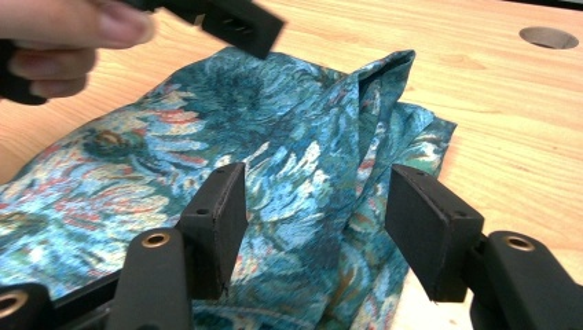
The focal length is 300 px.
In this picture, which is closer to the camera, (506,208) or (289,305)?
(289,305)

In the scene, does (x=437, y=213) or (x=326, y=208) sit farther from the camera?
(x=326, y=208)

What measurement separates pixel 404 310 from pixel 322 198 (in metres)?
0.061

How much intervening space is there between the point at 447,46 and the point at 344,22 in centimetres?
11.4

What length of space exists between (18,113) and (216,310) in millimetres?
270

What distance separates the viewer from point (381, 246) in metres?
0.145

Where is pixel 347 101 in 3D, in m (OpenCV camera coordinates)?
(0.032, -0.037, 0.171)

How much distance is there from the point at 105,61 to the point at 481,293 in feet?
1.169

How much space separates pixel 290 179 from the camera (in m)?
0.157

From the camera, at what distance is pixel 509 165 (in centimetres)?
18.7

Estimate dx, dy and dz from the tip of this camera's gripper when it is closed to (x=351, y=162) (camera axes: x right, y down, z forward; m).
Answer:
(0.023, -0.008, 0.044)

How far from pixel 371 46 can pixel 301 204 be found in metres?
0.219

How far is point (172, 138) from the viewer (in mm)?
194

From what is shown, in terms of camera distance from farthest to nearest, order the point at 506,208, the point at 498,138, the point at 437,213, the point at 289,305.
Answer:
the point at 498,138
the point at 506,208
the point at 289,305
the point at 437,213

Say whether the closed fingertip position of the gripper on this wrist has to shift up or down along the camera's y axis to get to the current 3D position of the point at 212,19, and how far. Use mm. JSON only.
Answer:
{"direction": "up", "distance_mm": 73}

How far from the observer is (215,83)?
9.06 inches

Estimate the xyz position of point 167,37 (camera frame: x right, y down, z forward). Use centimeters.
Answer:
(-13.9, -14.3, 33.3)

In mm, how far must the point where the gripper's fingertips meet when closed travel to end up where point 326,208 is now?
36

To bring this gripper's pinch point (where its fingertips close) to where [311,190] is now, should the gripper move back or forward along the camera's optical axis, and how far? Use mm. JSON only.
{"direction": "forward", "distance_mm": 38}

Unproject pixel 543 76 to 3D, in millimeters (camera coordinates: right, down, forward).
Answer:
(215, -75, 252)

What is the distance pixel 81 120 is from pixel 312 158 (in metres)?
0.197

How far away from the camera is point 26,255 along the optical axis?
0.102m

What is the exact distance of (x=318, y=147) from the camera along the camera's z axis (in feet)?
0.534

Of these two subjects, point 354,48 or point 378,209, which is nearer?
point 378,209

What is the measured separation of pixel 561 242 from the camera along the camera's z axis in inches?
5.97

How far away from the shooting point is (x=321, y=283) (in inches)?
4.89

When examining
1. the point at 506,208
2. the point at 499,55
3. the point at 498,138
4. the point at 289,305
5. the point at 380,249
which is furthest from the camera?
the point at 499,55
